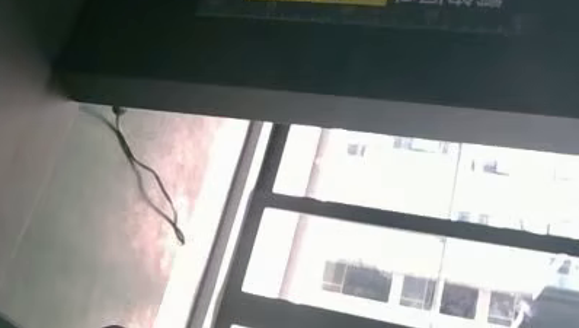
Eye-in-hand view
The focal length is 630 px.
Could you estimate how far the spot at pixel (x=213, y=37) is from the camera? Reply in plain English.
It's about 417 mm away.

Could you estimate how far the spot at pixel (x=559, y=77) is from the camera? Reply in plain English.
It's about 361 mm away.

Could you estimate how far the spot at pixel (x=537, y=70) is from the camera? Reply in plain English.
It's about 365 mm away.

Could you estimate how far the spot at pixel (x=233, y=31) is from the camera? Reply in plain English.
It's about 416 mm away.

